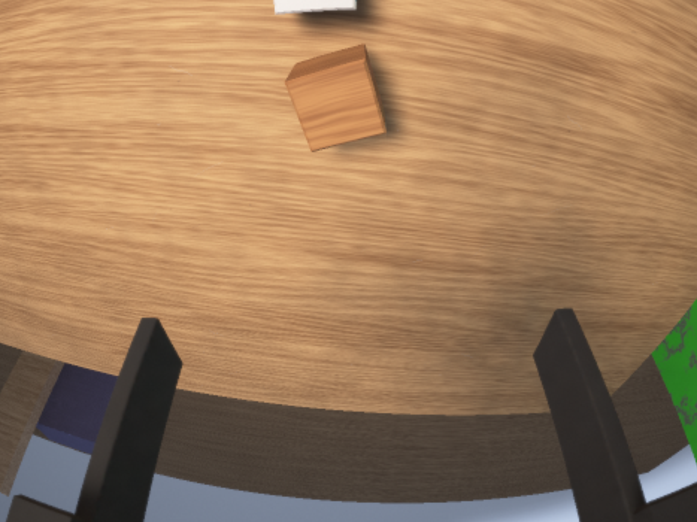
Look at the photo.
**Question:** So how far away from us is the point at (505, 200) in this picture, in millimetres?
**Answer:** The camera is 248 millimetres from the point at (505, 200).

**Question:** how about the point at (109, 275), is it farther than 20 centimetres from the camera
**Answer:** yes

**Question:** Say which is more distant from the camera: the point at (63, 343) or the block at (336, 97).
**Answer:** The point at (63, 343) sits farther back.

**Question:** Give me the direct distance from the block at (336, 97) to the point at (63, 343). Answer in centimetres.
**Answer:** roughly 43.0 centimetres

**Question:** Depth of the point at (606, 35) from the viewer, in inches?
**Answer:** Depth: 6.7 inches.

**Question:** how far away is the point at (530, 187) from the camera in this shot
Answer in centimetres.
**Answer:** Its depth is about 24.1 centimetres.

